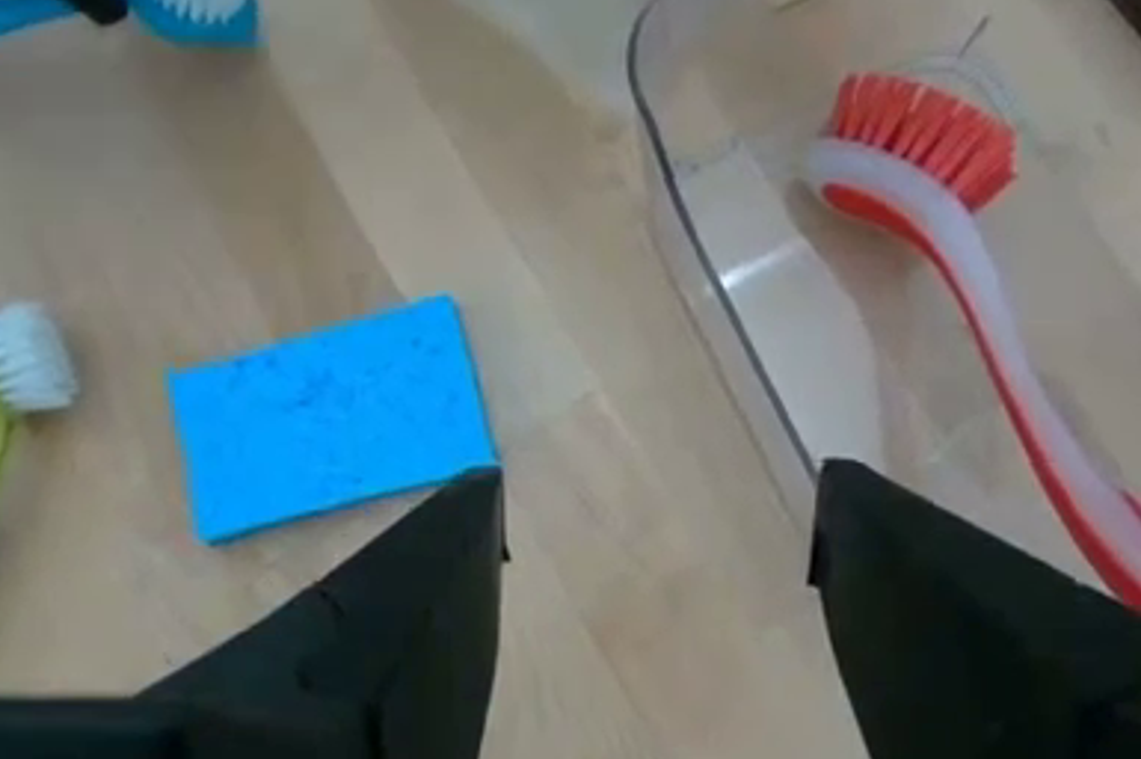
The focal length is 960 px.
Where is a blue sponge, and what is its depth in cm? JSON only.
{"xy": [327, 422], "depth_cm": 32.6}
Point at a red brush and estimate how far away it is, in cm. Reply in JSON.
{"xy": [914, 158], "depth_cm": 31.2}
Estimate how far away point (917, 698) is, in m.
0.080
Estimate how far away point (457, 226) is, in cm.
36.1
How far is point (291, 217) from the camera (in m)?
0.365
